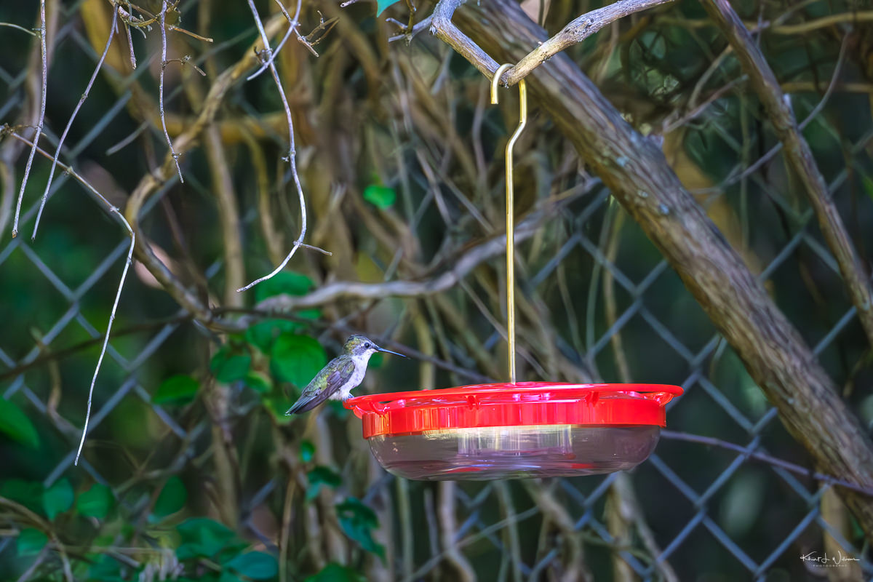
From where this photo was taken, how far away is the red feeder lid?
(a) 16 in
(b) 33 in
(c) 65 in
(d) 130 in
b
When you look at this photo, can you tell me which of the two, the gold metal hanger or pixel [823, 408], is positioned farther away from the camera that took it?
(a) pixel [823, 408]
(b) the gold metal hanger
a
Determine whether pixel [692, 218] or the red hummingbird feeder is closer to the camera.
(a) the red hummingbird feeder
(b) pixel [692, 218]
a
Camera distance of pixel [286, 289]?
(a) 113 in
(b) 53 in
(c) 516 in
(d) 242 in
b
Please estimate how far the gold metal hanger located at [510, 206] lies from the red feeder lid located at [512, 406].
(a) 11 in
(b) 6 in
b
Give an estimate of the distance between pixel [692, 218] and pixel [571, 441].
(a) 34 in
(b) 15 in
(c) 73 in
b
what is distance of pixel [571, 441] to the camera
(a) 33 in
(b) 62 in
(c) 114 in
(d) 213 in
a
